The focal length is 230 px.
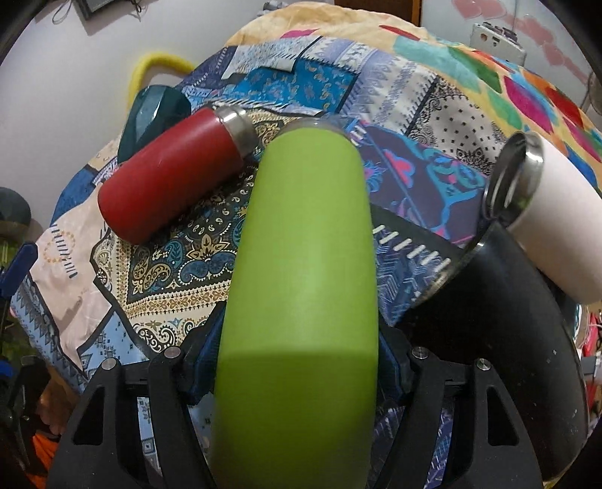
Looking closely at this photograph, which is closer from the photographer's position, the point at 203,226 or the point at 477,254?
the point at 477,254

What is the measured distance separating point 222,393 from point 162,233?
14.3 centimetres

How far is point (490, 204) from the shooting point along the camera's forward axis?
0.130 metres

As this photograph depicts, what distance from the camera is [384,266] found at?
0.430ft

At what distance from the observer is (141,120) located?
16.1cm

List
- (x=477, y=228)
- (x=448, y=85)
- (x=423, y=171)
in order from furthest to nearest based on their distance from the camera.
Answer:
(x=448, y=85), (x=423, y=171), (x=477, y=228)

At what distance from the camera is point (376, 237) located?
0.140 metres

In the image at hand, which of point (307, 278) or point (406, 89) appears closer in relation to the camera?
point (307, 278)

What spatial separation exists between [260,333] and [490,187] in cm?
19.5

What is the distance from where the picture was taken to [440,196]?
0.484ft

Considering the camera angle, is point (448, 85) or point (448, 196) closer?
point (448, 196)

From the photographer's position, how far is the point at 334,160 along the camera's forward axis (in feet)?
0.321

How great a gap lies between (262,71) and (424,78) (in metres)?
0.298

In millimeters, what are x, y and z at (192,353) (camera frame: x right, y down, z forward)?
(-37, 37, 73)

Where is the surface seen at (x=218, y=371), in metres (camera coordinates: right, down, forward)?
(-0.028, 0.045, 0.074)

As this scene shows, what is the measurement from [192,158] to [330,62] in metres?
0.326

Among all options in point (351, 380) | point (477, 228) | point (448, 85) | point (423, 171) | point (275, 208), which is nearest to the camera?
point (351, 380)

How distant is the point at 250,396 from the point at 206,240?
11.8 cm

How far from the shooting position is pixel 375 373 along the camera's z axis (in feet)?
0.230

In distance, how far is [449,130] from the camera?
27.6 cm

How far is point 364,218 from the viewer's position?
0.316 ft

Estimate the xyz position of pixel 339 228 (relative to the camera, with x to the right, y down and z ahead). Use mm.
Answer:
(17, -8, 84)

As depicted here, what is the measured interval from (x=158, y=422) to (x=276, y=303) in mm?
52
